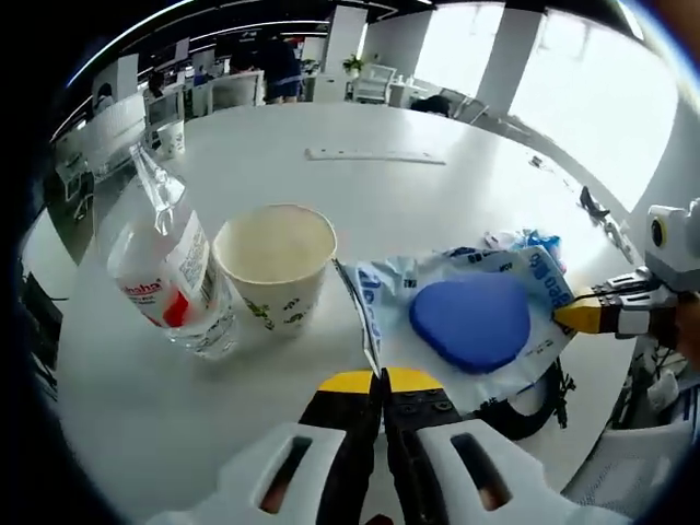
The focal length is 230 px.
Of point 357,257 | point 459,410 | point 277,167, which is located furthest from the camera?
point 277,167

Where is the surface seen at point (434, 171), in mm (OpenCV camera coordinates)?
(124, -193, 412)

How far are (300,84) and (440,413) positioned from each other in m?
2.662

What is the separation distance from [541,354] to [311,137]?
0.534 m

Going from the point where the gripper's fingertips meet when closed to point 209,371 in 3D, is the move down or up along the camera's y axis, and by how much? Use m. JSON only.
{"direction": "down", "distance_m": 0.027}

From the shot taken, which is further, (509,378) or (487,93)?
(487,93)

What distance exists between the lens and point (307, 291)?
4.83 inches

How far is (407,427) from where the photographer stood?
2.45 inches

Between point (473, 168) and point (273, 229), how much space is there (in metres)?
0.506

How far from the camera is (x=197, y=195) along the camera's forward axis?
0.259 metres

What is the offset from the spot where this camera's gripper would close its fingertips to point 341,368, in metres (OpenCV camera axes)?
(-0.019, 0.022, 0.036)

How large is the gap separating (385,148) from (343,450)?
502 millimetres

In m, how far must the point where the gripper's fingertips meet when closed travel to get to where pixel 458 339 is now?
0.061

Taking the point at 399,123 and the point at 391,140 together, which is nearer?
the point at 391,140

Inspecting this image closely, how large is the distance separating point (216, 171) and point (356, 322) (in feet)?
1.153

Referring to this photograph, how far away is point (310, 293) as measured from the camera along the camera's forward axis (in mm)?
127

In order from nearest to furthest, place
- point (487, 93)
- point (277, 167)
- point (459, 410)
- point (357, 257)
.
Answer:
point (459, 410) < point (357, 257) < point (277, 167) < point (487, 93)

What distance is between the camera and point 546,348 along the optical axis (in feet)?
0.461

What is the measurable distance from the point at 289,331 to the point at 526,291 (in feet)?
0.660

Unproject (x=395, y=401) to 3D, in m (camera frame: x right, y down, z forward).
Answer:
(0.009, 0.049, 0.077)

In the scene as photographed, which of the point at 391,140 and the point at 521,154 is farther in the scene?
the point at 521,154

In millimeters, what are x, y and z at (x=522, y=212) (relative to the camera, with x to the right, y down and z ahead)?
(309, -117, 392)

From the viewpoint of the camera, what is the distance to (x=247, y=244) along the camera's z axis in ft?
0.433

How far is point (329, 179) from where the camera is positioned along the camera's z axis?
0.322m

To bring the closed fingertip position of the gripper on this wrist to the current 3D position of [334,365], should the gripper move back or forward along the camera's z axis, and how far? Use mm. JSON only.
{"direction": "forward", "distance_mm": 36}

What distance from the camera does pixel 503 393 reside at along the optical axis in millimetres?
122

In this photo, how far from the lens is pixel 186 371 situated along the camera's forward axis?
0.414 feet
